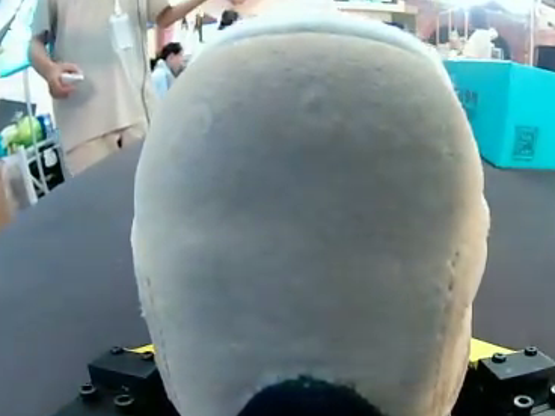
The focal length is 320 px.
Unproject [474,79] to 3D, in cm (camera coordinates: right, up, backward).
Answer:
(27.8, 19.4, -36.9)

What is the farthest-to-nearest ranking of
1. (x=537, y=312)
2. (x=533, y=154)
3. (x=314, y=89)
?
(x=533, y=154)
(x=537, y=312)
(x=314, y=89)

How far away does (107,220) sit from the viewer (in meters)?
0.284

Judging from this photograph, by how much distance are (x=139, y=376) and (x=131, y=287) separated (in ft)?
0.436

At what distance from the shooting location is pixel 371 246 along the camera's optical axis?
0.047 metres

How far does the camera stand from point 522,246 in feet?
0.588

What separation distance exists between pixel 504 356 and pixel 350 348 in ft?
0.177

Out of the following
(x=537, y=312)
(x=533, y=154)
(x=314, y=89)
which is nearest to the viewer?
(x=314, y=89)

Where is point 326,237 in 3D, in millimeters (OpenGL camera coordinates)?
(7, -4, -48)

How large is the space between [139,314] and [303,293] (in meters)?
0.150

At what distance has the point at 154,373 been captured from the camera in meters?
0.072

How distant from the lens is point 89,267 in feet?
0.689

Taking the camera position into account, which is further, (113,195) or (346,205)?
(113,195)

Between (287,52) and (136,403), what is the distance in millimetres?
82

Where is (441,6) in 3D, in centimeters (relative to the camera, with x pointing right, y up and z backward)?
(246.7, 330.4, -384.6)

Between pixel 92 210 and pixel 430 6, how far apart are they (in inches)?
216.58

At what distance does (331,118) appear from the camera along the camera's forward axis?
46 mm

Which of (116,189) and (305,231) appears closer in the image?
(305,231)

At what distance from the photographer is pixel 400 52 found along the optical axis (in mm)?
47

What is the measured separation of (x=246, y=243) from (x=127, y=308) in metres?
0.155

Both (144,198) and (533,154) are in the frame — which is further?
(533,154)

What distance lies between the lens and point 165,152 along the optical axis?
0.178 ft

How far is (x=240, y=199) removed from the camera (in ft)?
0.164
